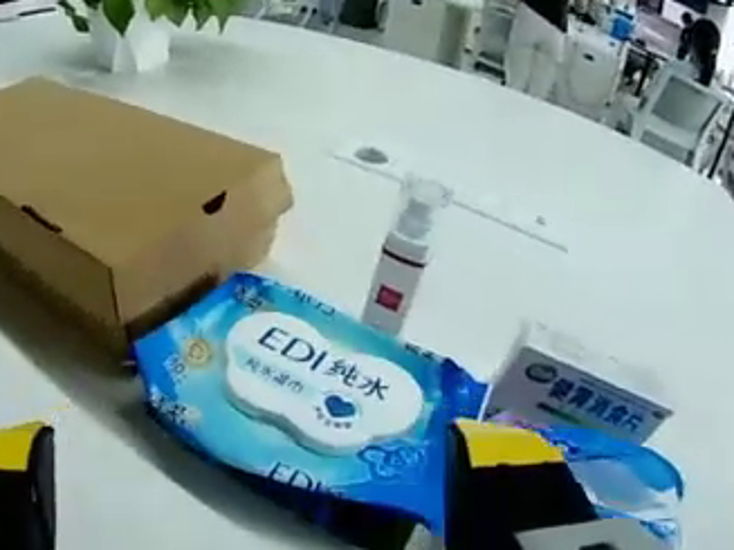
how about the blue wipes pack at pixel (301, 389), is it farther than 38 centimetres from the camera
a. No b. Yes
a. No
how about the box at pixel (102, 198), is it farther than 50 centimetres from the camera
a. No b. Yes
a. No
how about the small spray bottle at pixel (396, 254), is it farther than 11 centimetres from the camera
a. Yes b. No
a. Yes
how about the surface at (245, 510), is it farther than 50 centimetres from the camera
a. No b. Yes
a. No
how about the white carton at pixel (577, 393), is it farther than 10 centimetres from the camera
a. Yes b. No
a. Yes
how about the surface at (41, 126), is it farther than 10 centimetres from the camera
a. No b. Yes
b. Yes
